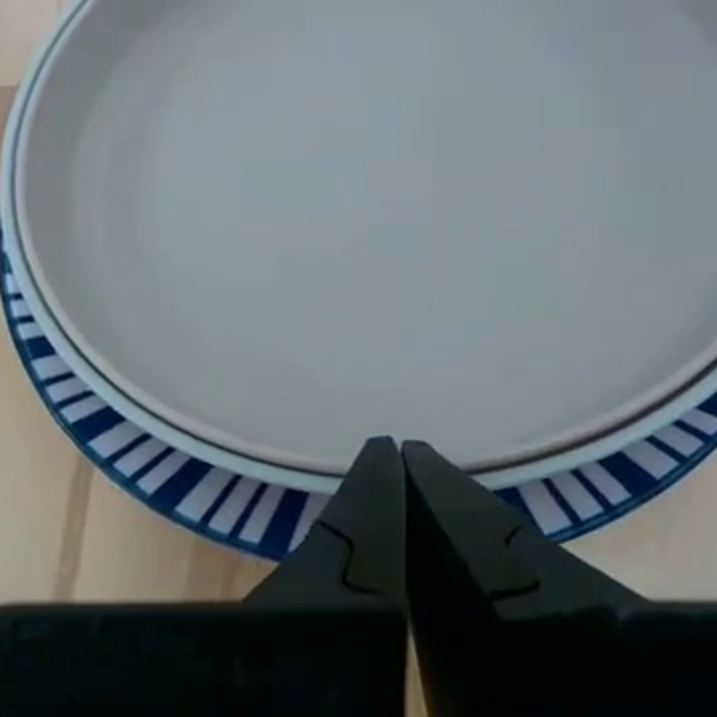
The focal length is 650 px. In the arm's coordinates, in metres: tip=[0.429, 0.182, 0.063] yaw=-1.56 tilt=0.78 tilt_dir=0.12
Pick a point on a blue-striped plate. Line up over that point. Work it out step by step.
Blue-striped plate: at (241, 510)
Going straight down, the gripper lands at: (416, 533)
Error right in the picture ≈ -0.039 m
Error up in the picture ≈ 0.001 m
Picture right, in the arm's axes = (cos(yaw), sin(yaw)) = (cos(-1.56), sin(-1.56)) = (0.011, -1.000)
Picture up, in the arm's axes = (-sin(yaw), cos(yaw)) = (1.000, 0.011)
Move = error right · picture right + error up · picture up = -0.039 · (0.011, -1.000) + 0.001 · (1.000, 0.011) = (0.001, 0.039) m
Target = tip + move = (0.429, 0.182) + (0.001, 0.039) = (0.430, 0.221) m
Length of the move = √(0.001² + 0.039²) = 0.039 m
Lined up to begin with (within 0.02 m)? 0.039 ≥ 0.02, so no
